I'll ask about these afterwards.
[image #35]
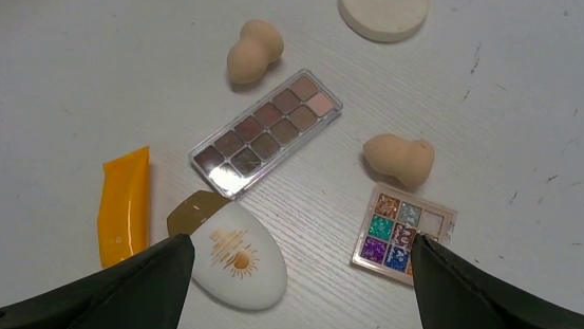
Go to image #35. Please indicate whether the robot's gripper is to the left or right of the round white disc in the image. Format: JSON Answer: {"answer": "left"}
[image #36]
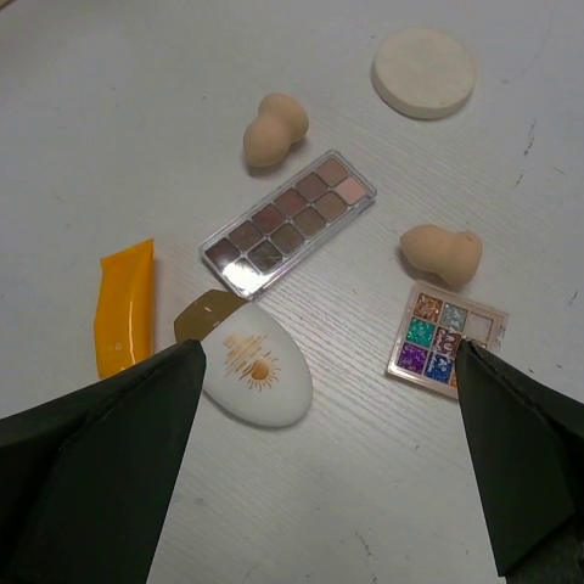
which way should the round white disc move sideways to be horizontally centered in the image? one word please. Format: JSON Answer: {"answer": "left"}
